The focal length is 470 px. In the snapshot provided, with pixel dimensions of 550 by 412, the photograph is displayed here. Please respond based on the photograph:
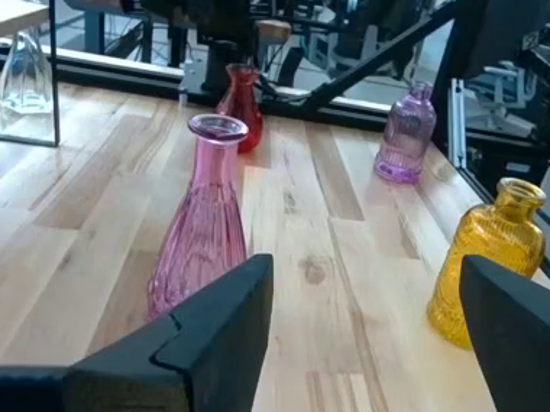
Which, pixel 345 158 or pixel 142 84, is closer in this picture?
pixel 345 158

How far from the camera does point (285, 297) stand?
14.75 inches

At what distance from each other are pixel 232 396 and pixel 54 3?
50.1cm

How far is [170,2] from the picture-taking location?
546mm

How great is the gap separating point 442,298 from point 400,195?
23.0 cm

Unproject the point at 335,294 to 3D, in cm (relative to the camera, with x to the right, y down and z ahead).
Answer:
(5.0, 7.3, 38.7)

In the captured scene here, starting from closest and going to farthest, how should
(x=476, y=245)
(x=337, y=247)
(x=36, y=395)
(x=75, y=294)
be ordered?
(x=36, y=395) → (x=476, y=245) → (x=75, y=294) → (x=337, y=247)

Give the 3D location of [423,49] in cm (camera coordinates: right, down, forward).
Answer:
(32.2, -33.9, 97.9)

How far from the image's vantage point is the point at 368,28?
3.091 m

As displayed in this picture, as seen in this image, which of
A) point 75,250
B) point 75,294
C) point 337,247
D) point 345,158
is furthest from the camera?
point 345,158

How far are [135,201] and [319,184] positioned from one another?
0.211m

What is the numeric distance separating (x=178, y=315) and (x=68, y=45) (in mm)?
2345

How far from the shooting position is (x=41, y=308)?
1.086 feet

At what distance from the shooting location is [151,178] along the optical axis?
0.511 m

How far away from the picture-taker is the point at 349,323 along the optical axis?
35.7 centimetres

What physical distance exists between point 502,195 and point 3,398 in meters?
0.332

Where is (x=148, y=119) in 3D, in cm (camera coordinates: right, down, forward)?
(-17.0, -11.8, 66.0)

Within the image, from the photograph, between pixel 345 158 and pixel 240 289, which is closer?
pixel 240 289

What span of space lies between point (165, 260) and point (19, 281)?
0.394ft

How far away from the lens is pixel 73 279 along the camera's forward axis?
1.182ft

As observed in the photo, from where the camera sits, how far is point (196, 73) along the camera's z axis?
75.1 centimetres

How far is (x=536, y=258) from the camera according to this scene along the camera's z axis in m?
0.308

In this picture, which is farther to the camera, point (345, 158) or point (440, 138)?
point (440, 138)
